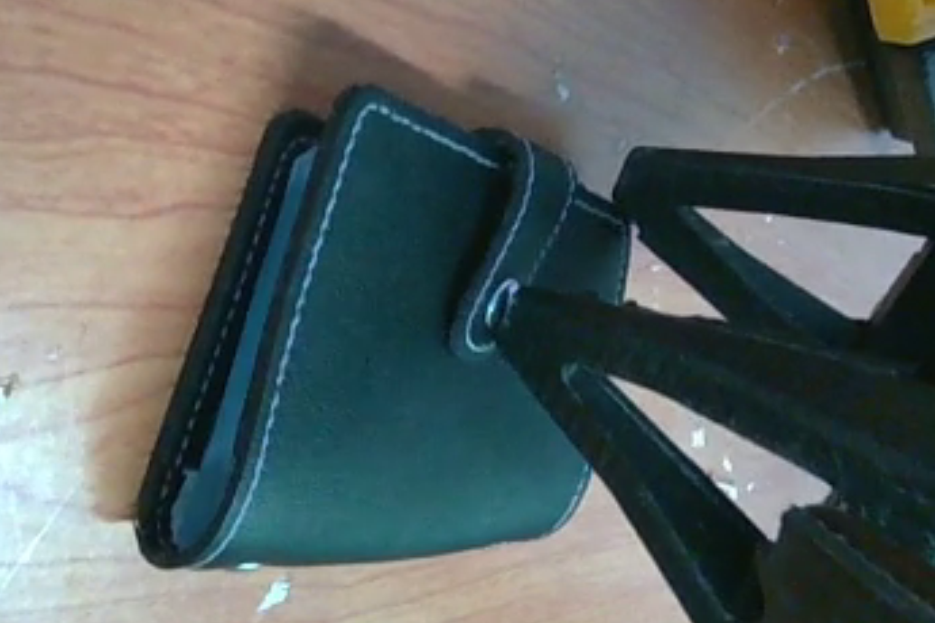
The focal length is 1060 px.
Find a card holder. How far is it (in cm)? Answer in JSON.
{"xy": [348, 423], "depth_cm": 16.9}
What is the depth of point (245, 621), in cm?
19.3
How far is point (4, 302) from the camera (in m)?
0.139
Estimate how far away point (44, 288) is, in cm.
14.3
